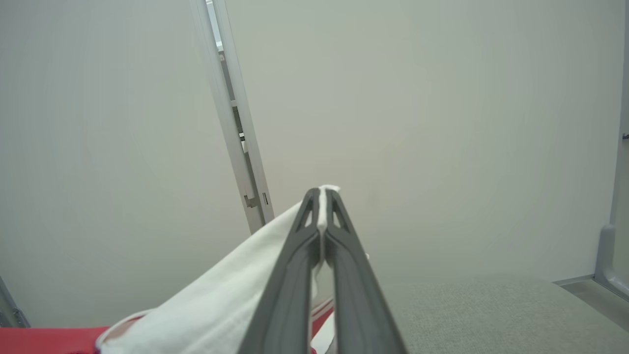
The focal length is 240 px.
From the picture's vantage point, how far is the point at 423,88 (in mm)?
603

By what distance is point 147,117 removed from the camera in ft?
2.04

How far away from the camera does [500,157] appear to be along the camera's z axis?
0.62 meters

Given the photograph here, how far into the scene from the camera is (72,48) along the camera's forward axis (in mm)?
578

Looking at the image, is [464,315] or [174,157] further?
[174,157]

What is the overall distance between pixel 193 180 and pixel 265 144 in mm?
227

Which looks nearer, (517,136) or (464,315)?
(464,315)

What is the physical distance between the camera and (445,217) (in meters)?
0.66

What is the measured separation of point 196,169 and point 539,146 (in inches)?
35.86

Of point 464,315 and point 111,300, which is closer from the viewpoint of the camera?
point 464,315

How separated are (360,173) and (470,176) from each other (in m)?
0.29

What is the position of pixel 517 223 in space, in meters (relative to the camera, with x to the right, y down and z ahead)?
(0.564, 0.130, 0.658)

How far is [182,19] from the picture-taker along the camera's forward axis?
566mm

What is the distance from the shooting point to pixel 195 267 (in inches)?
28.80

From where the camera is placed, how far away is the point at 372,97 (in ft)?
2.01

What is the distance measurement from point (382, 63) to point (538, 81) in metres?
0.39

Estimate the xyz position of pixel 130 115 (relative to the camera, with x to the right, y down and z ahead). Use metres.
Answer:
(-0.479, -0.159, 0.621)

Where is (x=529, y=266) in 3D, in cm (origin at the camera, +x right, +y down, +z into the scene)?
(62.5, 25.9, 68.2)

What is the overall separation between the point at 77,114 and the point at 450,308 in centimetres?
93.4

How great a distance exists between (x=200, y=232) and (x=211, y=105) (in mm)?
363

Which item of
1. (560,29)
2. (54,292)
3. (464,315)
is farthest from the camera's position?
(54,292)

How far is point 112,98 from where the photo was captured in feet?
2.00

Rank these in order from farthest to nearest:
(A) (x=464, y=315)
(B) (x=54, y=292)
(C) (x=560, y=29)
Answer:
(B) (x=54, y=292), (C) (x=560, y=29), (A) (x=464, y=315)
